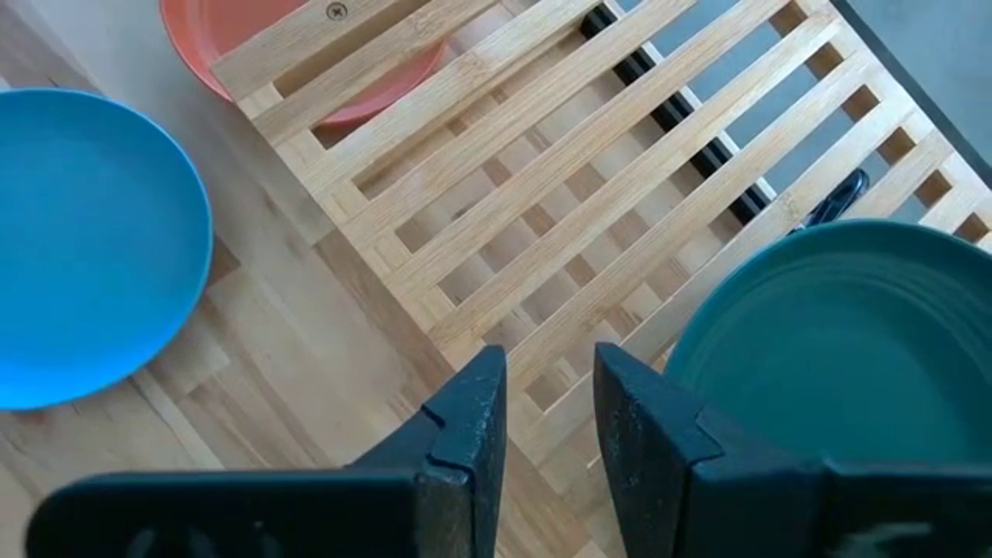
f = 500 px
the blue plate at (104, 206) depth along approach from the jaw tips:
0.235 m
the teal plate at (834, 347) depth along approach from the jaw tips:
0.079 m
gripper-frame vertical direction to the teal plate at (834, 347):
down
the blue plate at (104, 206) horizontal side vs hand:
left
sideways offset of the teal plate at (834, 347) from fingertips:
0.119 m right
